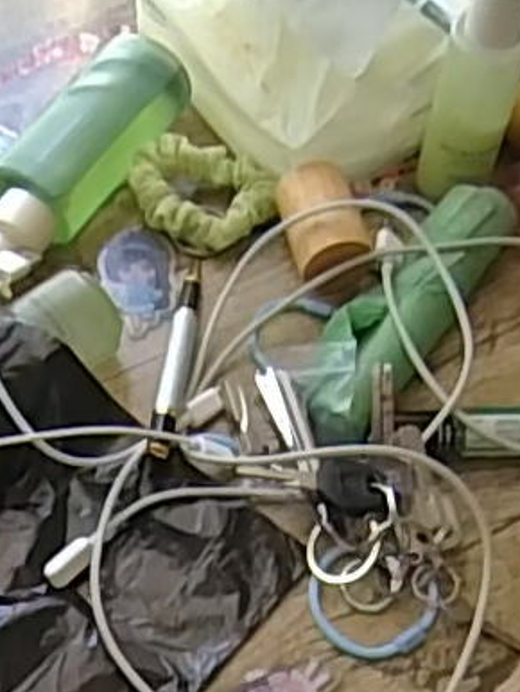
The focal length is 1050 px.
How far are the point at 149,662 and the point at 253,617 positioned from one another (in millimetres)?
42

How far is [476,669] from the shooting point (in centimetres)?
37.9

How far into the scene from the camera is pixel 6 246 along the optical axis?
17.89 inches

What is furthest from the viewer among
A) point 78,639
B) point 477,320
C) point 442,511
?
point 477,320

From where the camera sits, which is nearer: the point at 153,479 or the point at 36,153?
the point at 153,479

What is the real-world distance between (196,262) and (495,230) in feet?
0.44

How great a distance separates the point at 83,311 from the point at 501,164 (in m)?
0.21

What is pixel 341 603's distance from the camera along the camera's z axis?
392mm

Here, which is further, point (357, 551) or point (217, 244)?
point (217, 244)

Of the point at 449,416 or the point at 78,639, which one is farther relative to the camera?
the point at 449,416

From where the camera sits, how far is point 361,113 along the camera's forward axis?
485 millimetres

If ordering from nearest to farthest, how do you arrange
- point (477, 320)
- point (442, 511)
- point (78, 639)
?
1. point (78, 639)
2. point (442, 511)
3. point (477, 320)

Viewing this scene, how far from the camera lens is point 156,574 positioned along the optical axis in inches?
15.50

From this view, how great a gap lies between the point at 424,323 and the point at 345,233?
0.05 m

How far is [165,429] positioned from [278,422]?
46 mm

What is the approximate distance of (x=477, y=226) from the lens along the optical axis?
47.6 cm

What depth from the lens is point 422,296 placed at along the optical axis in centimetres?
45.4

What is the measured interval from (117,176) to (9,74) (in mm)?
110

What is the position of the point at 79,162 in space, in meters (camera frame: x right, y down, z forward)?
(-0.082, -0.083, 0.481)

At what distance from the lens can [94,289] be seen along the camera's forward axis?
17.11 inches

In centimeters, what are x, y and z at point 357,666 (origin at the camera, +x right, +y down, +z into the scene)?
(3.6, 11.7, 37.7)

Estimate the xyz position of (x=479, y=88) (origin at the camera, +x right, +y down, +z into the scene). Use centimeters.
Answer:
(9.3, -10.8, 46.7)

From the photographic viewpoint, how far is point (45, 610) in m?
0.38
